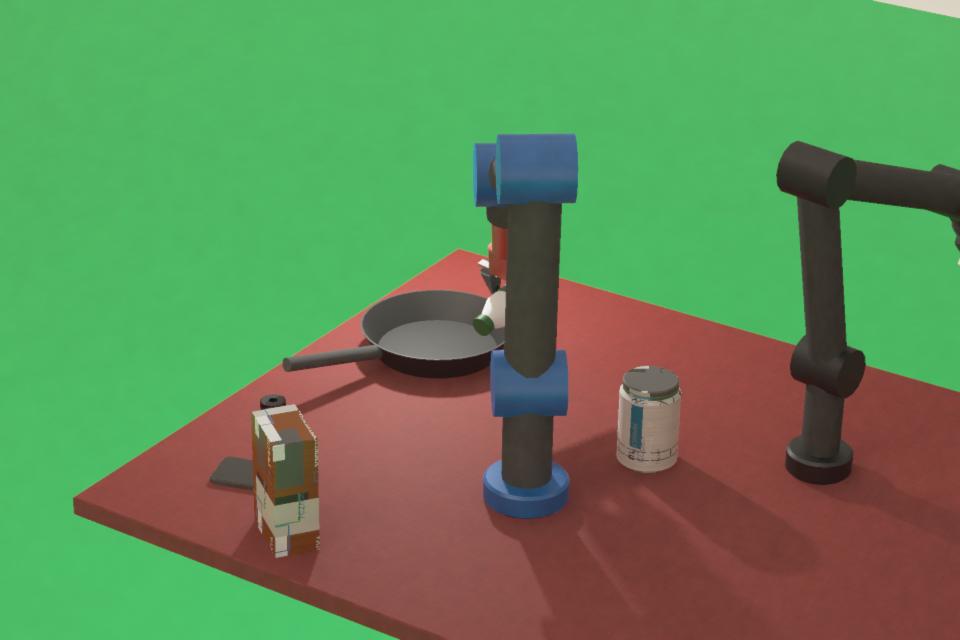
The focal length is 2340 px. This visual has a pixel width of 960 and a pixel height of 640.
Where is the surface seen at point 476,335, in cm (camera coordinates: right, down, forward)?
(-0.6, 2.4, 368.3)

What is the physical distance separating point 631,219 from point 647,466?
9.678 feet

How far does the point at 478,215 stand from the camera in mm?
6222

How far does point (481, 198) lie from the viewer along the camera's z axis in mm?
3266

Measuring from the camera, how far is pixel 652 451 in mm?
3297

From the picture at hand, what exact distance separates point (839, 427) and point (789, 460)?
0.086m

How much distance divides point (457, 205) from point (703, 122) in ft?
3.098

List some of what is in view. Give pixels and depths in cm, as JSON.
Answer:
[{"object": "jar", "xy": [648, 419], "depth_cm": 327.4}, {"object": "pan", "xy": [418, 336], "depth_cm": 367.7}]

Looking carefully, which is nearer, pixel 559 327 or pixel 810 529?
pixel 810 529

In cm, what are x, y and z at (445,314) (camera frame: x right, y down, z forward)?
(-5.5, -0.9, 372.9)

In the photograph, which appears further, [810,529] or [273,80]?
[273,80]

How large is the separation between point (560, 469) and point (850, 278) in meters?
2.799

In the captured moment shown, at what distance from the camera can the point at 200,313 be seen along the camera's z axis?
5.682m

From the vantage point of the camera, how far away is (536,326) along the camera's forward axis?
10.137 feet

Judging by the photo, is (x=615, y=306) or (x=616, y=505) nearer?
(x=616, y=505)

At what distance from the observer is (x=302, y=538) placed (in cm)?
310.9

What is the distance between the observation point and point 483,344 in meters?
3.656

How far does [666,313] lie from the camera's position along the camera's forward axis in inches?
148.50
